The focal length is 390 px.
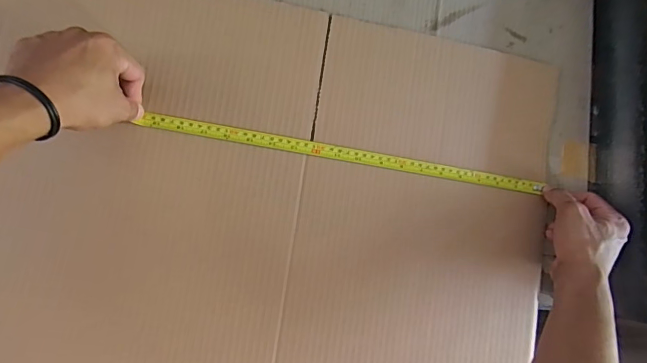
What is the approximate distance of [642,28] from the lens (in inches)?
19.55

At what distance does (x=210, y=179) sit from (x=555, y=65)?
1.537 feet

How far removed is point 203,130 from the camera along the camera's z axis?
0.437 metres

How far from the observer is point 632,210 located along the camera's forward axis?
1.546ft

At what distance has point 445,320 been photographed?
462 millimetres

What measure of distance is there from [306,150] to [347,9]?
7.31 inches

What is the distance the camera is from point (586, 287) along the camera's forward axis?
38.7 centimetres

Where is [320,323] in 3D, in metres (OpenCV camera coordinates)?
(-0.004, 0.158, 0.438)

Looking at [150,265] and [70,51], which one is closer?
[70,51]

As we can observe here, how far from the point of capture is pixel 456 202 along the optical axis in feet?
1.568

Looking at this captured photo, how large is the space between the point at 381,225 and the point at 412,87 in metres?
0.172

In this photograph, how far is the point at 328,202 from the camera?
451mm

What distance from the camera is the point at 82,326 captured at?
0.419 m

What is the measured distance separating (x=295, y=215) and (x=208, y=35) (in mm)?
229

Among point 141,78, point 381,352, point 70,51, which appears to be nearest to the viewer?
point 70,51

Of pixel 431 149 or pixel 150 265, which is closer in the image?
pixel 150 265

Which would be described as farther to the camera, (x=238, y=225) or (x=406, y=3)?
(x=406, y=3)

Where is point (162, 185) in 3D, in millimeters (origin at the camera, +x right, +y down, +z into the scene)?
(-178, 5, 433)

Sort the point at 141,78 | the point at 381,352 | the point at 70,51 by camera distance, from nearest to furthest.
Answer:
1. the point at 70,51
2. the point at 141,78
3. the point at 381,352

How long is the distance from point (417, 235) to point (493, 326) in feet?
0.473

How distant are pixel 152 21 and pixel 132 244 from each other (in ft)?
0.825

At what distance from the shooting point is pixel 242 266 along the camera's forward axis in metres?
0.432

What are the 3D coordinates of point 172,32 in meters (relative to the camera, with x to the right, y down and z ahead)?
(-0.171, -0.169, 0.445)
